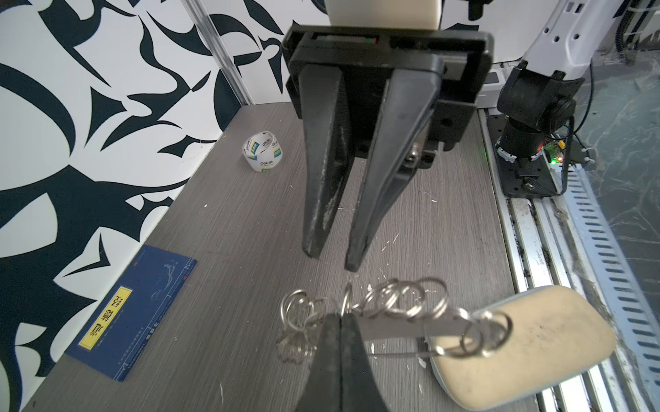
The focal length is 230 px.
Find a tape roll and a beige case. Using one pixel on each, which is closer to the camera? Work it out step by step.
Tape roll: pixel (262, 150), depth ≈ 56.8 cm
Beige case: pixel (562, 338), depth ≈ 23.3 cm
Depths: 23.3 < 56.8
Closer: beige case
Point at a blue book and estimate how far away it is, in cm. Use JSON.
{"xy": [111, 341], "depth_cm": 38.0}
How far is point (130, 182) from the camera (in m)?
0.522
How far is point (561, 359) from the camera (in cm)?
22.6
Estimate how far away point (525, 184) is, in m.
0.376
